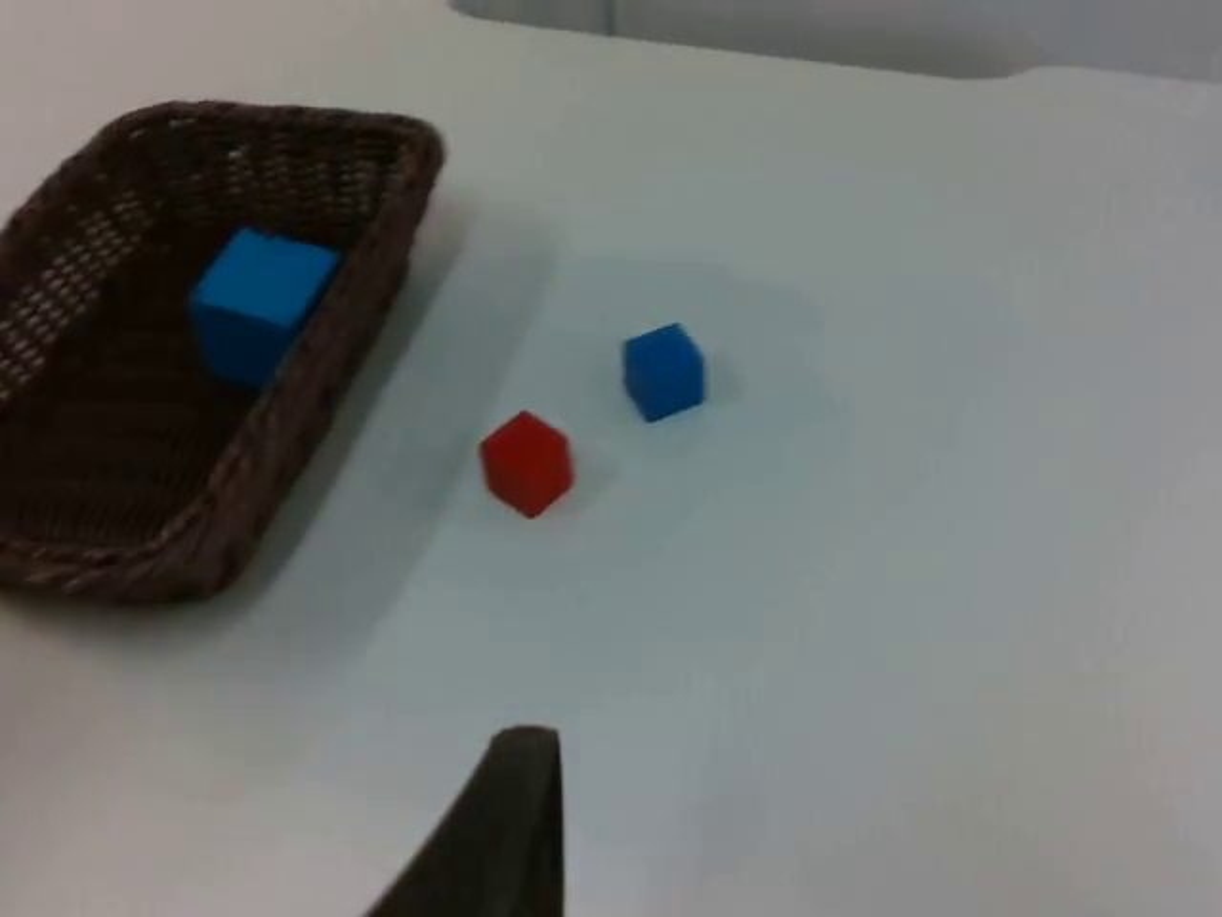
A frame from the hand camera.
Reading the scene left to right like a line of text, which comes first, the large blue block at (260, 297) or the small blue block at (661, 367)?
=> the large blue block
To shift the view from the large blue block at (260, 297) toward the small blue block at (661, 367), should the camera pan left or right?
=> right
